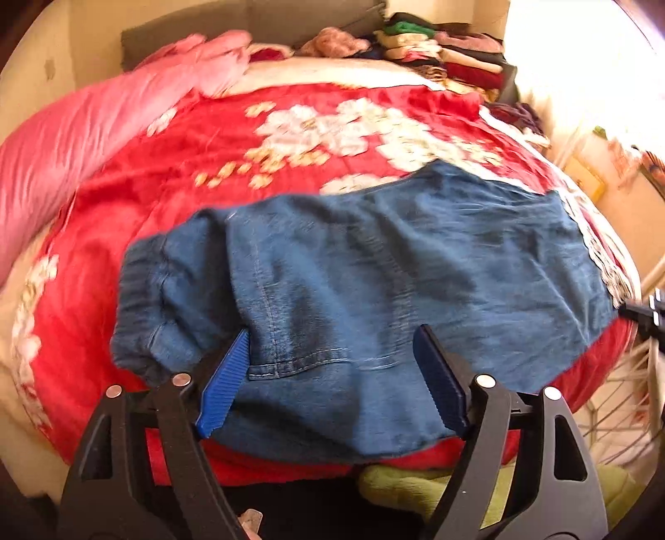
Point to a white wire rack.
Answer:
(615, 395)

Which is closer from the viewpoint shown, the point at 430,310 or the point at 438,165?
the point at 430,310

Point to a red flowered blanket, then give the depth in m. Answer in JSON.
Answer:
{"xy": [249, 166], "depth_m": 0.266}

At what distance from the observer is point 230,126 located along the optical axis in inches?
12.13

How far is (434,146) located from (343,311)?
0.311 metres

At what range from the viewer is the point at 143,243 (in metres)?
0.125

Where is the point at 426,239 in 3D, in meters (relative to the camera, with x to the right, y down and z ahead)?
(0.071, -0.019, 0.182)

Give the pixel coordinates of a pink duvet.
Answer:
(62, 166)

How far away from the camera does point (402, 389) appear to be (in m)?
0.128

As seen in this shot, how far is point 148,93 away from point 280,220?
0.525 metres

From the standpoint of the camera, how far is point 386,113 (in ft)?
1.334

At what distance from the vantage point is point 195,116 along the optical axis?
1.322 ft

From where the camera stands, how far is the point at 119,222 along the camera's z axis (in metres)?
0.210

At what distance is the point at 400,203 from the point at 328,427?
177 millimetres

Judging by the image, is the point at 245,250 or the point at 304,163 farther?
the point at 304,163

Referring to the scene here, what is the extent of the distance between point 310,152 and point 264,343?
0.240 meters

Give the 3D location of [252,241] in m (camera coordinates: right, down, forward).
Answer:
(-0.048, -0.014, 0.148)

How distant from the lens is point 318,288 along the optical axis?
15.3 cm

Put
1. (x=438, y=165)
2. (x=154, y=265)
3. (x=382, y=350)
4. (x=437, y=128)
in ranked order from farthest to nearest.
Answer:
(x=437, y=128)
(x=438, y=165)
(x=382, y=350)
(x=154, y=265)

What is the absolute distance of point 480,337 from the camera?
0.153m
